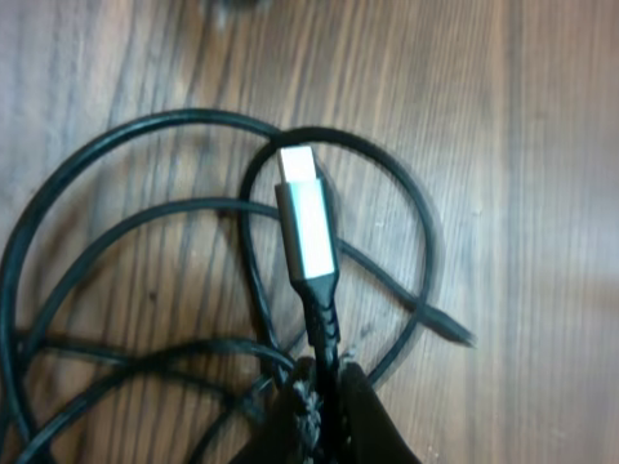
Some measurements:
camera to the spot at <254, 395> distance pls
Reply in plain English.
Answer: Somewhere near 16.4 cm.
The spot at <391, 392> vs the spot at <123, 369>: is the first one farther from the camera? Answer yes or no.
Answer: Yes.
how far is it the spot at <451, 186> to the spot at <254, 395>
Reply in plain English.
Answer: Somewhere around 12.4 cm.
What's the additional depth of the spot at <451, 186> compared with the spot at <250, 432>? Reply in plain English.
Answer: About 2.5 cm further away.
When you look at this photo, can you tell me which of the two, the spot at <183, 416> or the spot at <544, 362>, is positioned farther away from the camera that took it? Reply in plain English.
Answer: The spot at <544, 362> is further.
distance the spot at <250, 432> and the spot at <183, 416>
Reply in plain English.
Answer: My estimate is 2.7 cm.
